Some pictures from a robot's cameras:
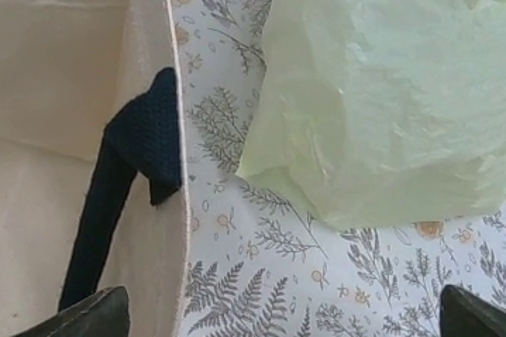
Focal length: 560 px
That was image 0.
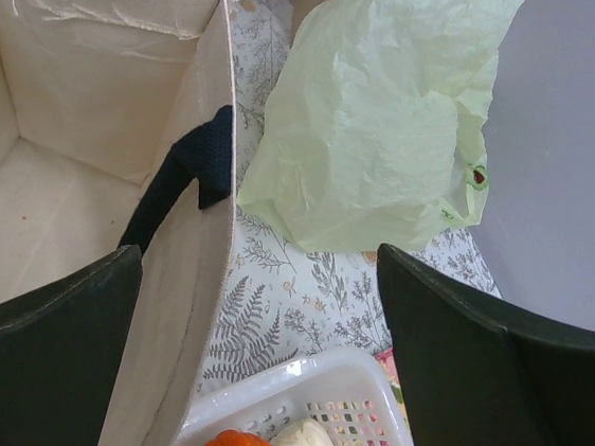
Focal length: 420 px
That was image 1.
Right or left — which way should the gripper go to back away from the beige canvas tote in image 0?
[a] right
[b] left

a

